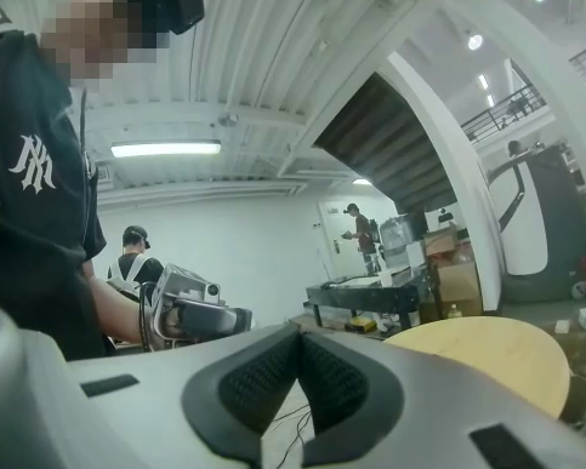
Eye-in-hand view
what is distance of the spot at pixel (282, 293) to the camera From the viewpoint of this photo, the spot at pixel (282, 293) is 308.8 cm away.
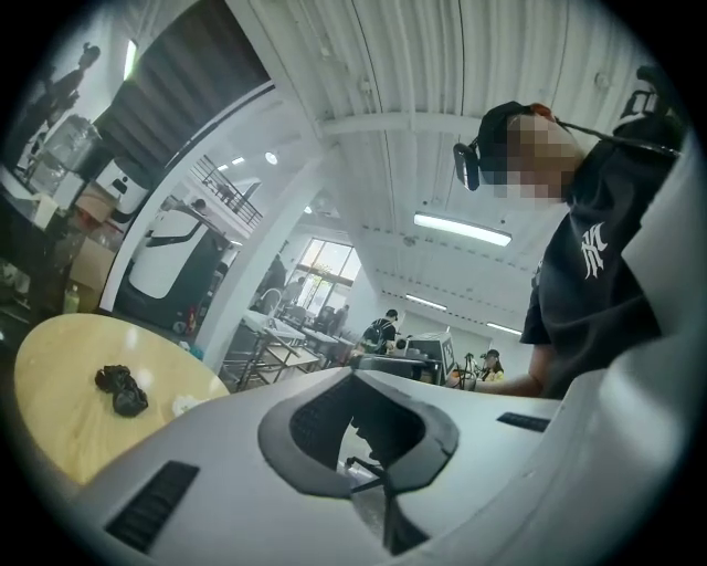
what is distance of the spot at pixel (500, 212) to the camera From the viewpoint of this photo, the spot at pixel (500, 212) is 152.3 cm away.
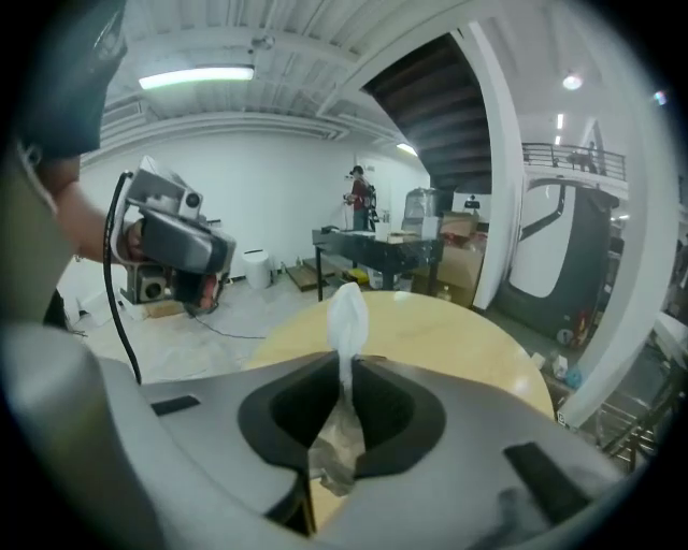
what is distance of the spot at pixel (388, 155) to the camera From the viewpoint of this photo, the spot at pixel (388, 155) is 335.8 cm away.
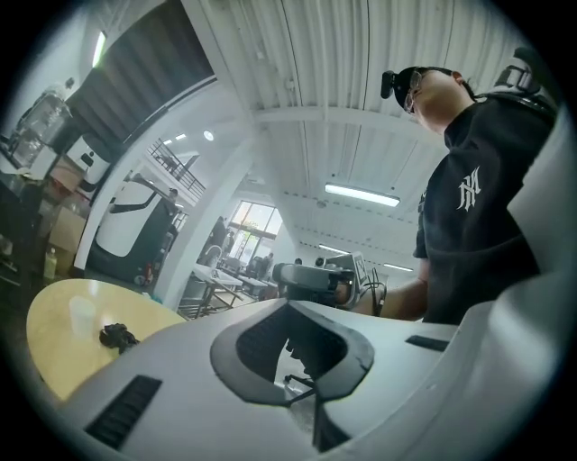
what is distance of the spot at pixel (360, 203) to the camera From the viewpoint of this photo, the spot at pixel (360, 203) is 224.3 cm away.
